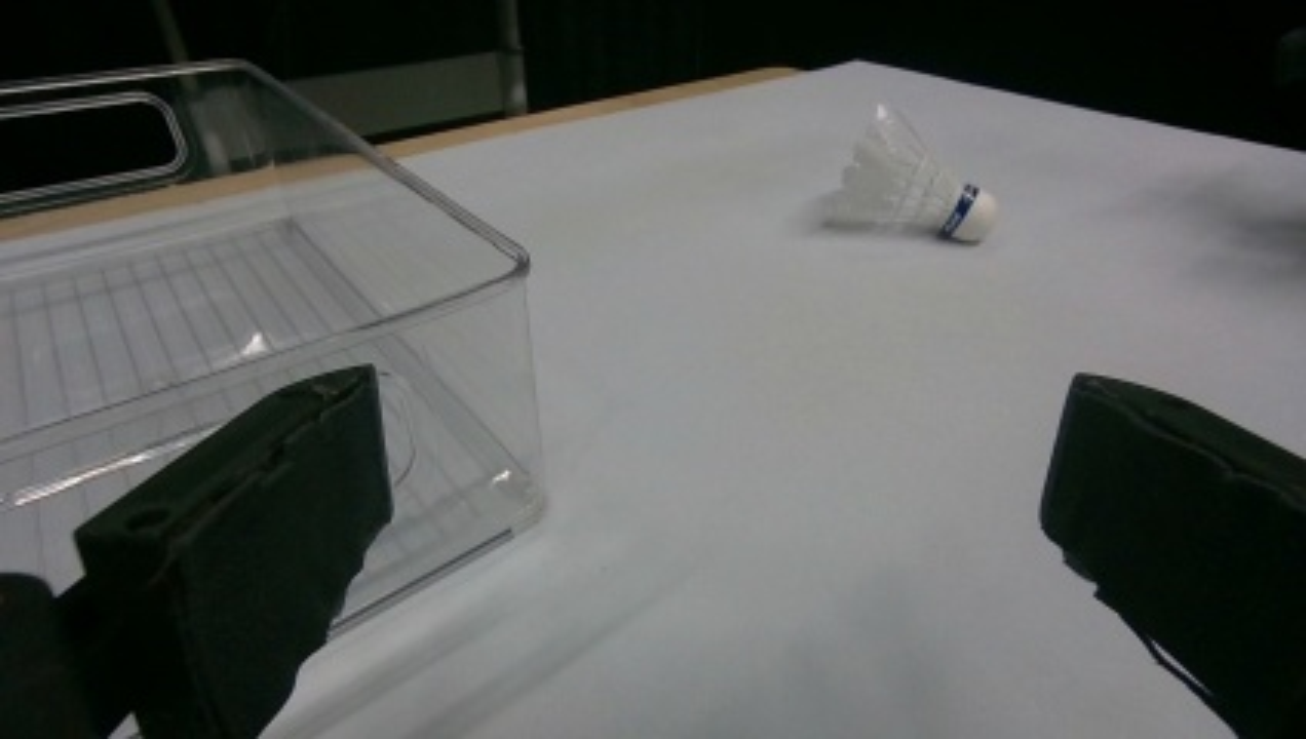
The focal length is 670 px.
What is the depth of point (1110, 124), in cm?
51.0
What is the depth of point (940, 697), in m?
0.15
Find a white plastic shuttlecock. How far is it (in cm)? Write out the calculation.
Position in the image: (900, 192)
Endpoints: (855, 161), (990, 228)
Size in pixels = √((990 − 855)² + (228 − 161)²) = 151 px
Real size ≈ 7.5 cm
Depth = focal length × real size ÷ size in pixels = 670 × 7.5 ÷ 151 = 33.3 cm
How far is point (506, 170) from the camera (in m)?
0.41
